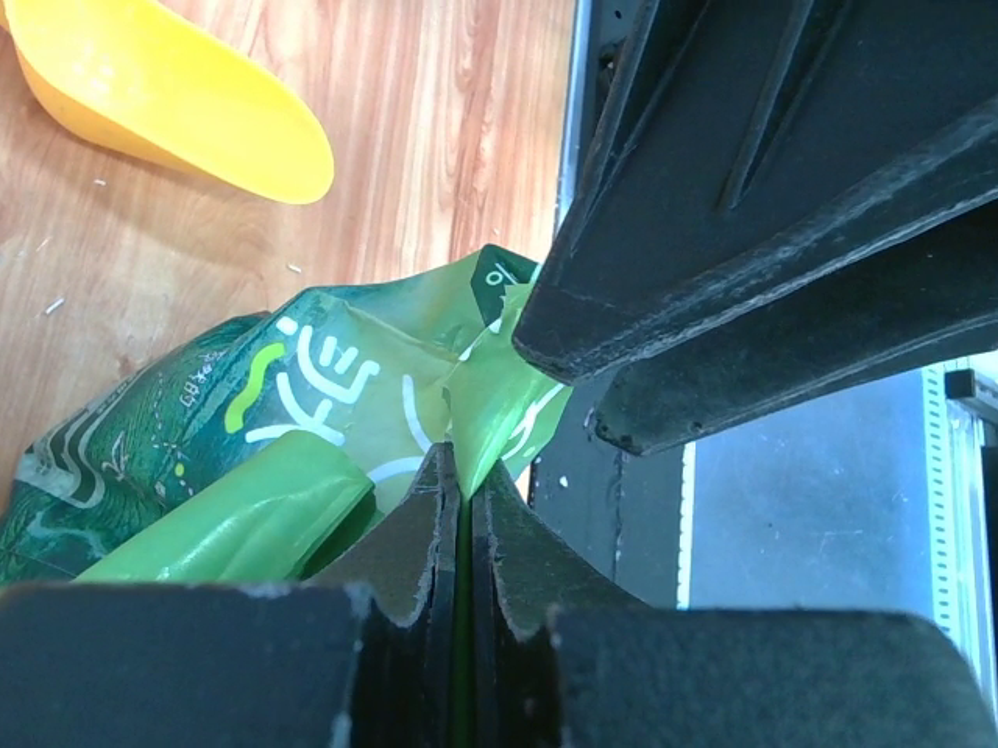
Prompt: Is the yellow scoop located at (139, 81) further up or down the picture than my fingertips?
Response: Up

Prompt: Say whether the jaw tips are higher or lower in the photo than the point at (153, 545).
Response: Higher

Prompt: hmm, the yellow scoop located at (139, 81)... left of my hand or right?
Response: left

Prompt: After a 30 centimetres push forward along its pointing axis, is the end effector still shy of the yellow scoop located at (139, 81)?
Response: No

